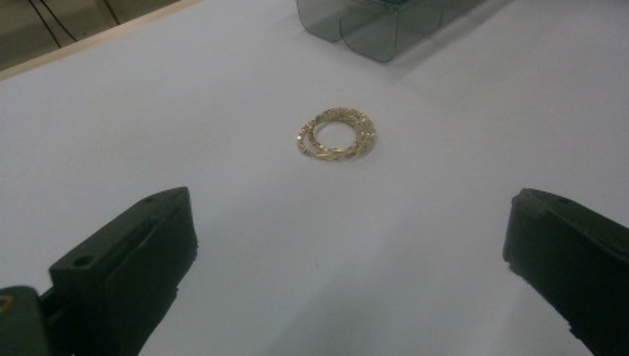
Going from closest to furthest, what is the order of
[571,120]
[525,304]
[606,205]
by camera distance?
1. [525,304]
2. [606,205]
3. [571,120]

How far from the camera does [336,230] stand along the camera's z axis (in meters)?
0.17

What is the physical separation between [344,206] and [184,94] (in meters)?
0.18

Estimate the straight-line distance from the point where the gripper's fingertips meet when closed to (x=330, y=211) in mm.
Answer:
67

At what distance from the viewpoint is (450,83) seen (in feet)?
0.80

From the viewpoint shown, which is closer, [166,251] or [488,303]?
[166,251]

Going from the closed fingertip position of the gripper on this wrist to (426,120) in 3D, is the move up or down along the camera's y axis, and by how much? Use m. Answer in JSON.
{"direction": "up", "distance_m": 0.047}

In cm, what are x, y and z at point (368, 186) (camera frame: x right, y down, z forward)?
(3.1, 0.5, 18.9)

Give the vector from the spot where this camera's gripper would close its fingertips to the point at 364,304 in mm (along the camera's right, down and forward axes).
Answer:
(13, 50, 32)

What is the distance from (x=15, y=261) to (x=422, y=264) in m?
0.22

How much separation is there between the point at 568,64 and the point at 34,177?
402 mm

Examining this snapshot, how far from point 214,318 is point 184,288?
0.02m

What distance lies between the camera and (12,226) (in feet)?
0.65

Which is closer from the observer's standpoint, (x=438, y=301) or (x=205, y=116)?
(x=438, y=301)

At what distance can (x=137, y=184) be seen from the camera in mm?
209

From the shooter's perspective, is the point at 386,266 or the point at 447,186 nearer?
the point at 386,266

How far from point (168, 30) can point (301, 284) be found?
346 millimetres

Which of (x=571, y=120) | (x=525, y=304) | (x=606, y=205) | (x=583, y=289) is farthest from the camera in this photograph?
(x=571, y=120)

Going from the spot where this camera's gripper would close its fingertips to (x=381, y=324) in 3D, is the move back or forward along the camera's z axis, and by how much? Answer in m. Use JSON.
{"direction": "forward", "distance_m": 0.026}

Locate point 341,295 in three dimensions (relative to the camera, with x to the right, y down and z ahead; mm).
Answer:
(13, 54, 149)

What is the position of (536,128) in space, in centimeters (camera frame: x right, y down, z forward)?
(14.2, -3.2, 20.5)

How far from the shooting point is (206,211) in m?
0.19

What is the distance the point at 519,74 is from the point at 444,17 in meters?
0.11

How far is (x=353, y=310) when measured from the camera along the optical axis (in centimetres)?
14.4

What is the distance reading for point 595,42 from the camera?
0.26 m

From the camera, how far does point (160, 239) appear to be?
7.3 centimetres

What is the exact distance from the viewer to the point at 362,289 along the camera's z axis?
150mm
